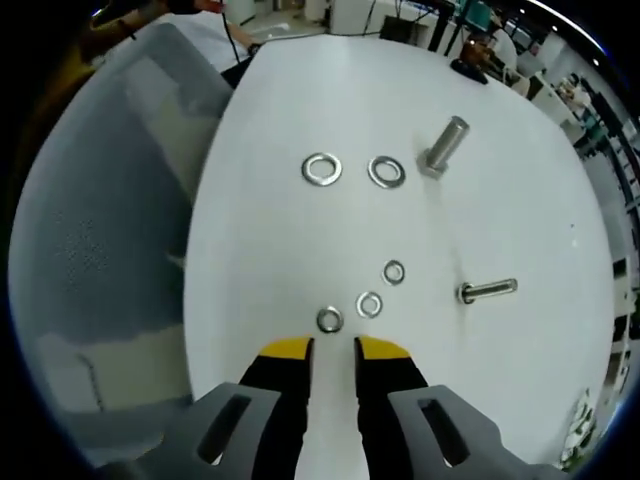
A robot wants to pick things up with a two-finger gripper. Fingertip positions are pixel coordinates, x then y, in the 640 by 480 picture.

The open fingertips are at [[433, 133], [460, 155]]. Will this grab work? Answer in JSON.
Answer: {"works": true}

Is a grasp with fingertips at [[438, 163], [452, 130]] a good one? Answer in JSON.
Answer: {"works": true}

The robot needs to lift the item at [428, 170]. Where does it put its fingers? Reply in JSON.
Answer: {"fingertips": [[443, 125], [449, 170]]}

